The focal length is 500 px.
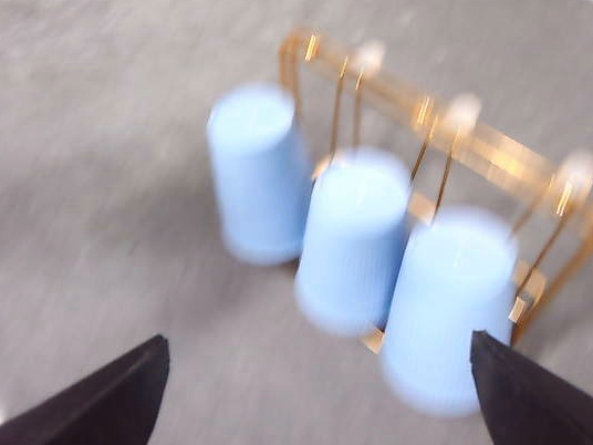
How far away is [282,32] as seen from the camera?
610 millimetres

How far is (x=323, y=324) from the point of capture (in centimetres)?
39.9

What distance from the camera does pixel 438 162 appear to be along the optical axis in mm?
484

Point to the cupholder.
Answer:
(476, 144)

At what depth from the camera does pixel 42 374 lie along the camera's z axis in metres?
0.393

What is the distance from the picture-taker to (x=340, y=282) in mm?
301

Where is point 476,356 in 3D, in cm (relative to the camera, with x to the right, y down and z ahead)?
(4.3, 3.2, 11.7)

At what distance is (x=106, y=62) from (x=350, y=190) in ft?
1.421

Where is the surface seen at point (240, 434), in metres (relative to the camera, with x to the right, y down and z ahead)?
(-0.040, 0.151, 0.357)

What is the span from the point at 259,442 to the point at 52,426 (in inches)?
11.70

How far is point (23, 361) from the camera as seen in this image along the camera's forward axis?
400 millimetres

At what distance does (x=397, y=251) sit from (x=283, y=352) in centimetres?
14.9

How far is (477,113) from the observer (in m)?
0.514

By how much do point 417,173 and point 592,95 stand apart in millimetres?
217

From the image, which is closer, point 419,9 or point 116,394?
point 116,394

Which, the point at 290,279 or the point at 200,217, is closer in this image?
the point at 290,279

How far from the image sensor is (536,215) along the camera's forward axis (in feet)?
1.451

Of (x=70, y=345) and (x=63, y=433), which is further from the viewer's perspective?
(x=70, y=345)
